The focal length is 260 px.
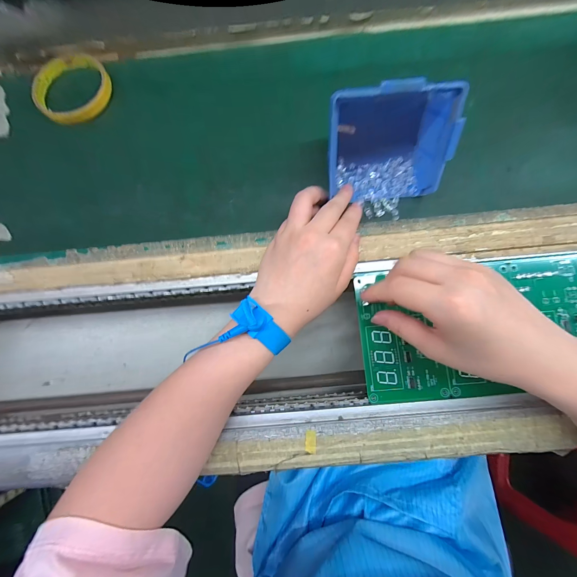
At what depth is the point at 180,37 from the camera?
298 mm

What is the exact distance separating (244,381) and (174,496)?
102 millimetres

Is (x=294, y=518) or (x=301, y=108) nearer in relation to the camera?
(x=301, y=108)

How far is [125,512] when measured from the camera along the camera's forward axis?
180mm

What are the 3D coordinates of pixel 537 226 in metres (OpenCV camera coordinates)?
(0.247, -0.061, 0.262)

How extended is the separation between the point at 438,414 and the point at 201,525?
1.296 feet

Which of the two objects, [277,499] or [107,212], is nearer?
[107,212]

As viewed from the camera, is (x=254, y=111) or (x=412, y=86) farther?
(x=254, y=111)

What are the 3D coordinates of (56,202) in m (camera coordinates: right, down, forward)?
(-0.249, -0.092, 0.284)

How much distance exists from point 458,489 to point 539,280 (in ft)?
0.857

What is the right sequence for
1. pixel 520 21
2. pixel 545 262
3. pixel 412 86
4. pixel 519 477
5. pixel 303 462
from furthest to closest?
1. pixel 519 477
2. pixel 520 21
3. pixel 545 262
4. pixel 303 462
5. pixel 412 86

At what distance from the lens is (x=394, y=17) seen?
0.972 feet

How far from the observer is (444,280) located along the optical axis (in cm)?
17.9

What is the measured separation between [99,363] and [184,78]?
38.4 cm

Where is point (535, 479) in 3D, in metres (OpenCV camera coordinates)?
(0.829, 0.642, 0.891)

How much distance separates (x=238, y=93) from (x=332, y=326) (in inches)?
12.03

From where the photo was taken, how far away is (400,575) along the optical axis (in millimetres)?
234

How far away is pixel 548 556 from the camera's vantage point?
0.755 metres

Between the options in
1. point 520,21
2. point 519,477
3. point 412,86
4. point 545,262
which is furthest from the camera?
point 519,477

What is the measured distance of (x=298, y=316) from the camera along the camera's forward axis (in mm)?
224

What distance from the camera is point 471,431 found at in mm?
235

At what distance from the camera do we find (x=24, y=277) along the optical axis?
0.883ft

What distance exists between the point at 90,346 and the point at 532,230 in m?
0.555
